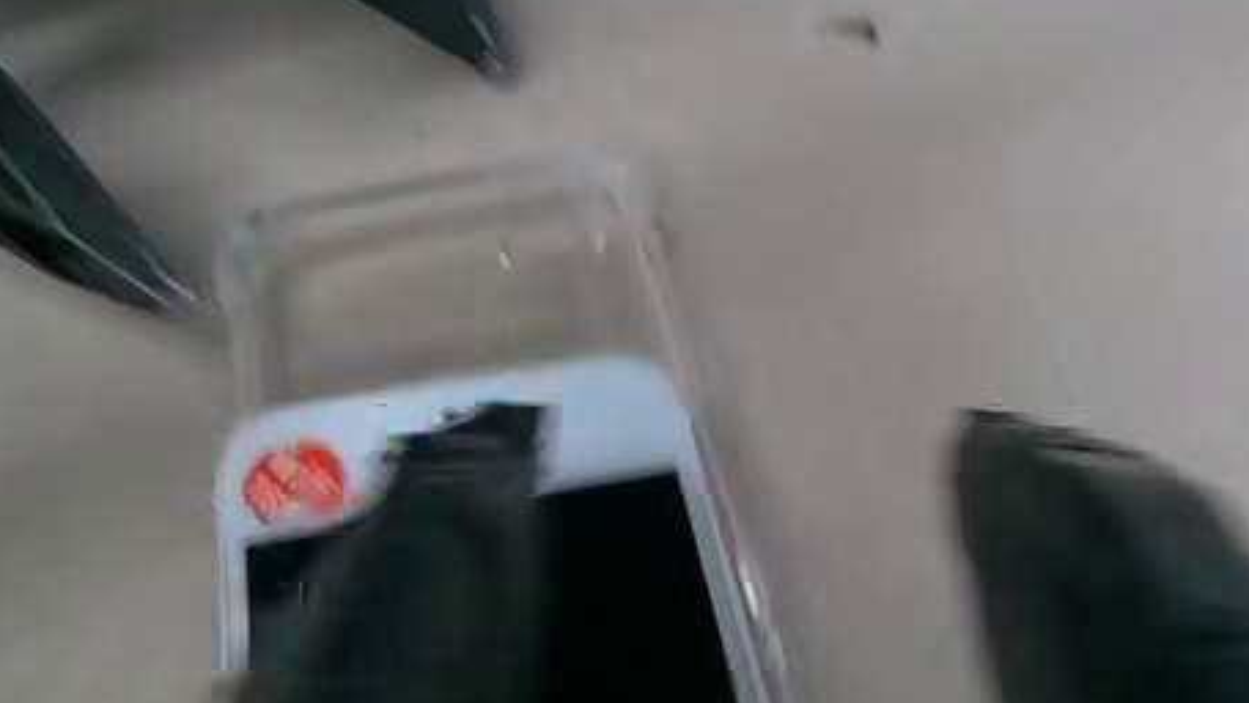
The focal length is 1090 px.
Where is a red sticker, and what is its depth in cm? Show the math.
Position in the image: (300, 473)
Edges: (242, 485), (343, 474)
Size in pixels = sqrt((343 - 242)**2 + (485 - 474)**2) = 102 px
True size ~ 1.2 cm
Depth = focal length * true size / size in pixels = 1090 * 1.2 / 102 = 12.8 cm
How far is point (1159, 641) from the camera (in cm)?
6.4
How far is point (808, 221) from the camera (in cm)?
16.5
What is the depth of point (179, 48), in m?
0.174
